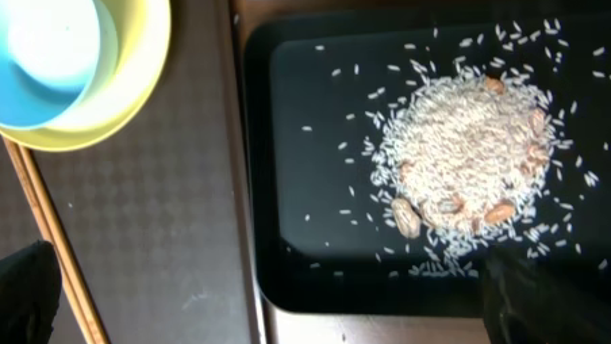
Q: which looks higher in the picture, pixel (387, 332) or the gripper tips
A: the gripper tips
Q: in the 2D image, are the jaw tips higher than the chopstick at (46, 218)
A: no
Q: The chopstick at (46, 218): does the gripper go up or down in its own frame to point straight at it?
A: down
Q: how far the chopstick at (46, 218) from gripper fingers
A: 12.2 inches
